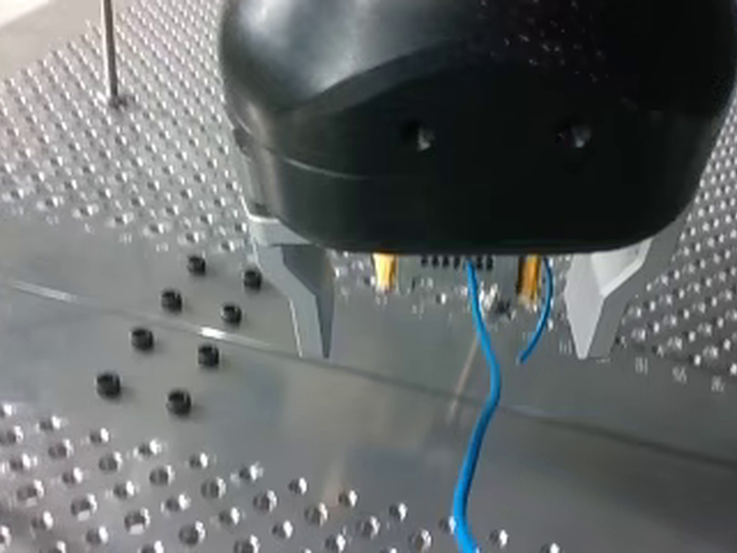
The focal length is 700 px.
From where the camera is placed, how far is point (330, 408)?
30.5cm

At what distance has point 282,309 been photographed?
351 mm

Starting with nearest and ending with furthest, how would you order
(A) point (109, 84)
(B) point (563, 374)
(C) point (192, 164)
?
(B) point (563, 374) < (C) point (192, 164) < (A) point (109, 84)

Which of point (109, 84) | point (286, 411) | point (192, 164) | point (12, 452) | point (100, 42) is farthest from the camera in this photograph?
point (100, 42)

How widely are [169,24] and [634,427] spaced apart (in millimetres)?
516

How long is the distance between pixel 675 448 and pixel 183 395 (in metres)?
0.221

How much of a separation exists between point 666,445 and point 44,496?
260mm

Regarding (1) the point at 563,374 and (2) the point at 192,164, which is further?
(2) the point at 192,164

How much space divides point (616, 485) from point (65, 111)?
0.409 m

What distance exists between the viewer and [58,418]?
0.922 ft

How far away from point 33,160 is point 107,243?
0.095 m

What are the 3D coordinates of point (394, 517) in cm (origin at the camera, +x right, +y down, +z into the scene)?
(1.0, 9.2, 26.6)

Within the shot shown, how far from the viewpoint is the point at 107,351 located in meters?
0.313

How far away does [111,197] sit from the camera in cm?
40.7

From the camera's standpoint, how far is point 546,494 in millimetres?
285

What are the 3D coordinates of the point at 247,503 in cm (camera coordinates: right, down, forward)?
(-4.5, 8.5, 26.2)

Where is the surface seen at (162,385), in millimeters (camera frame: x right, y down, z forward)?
(-88, 47, 302)

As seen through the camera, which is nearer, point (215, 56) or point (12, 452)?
point (12, 452)

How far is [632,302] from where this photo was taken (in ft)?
1.318

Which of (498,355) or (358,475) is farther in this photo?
(498,355)

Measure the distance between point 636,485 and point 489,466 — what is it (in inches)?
2.55

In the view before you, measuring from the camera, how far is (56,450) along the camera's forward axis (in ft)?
0.887

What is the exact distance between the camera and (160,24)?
625 mm
